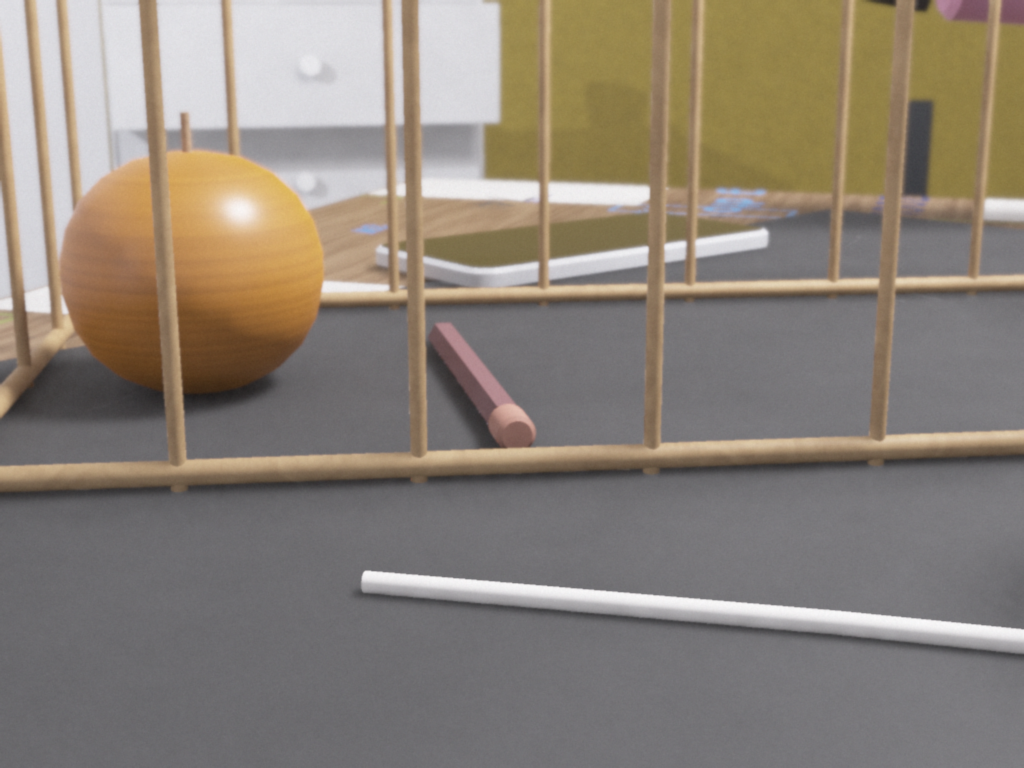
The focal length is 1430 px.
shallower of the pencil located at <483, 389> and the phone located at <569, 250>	pencil
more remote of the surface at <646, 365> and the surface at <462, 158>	surface at <462, 158>
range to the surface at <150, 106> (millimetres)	279
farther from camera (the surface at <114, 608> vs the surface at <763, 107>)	surface at <763, 107>
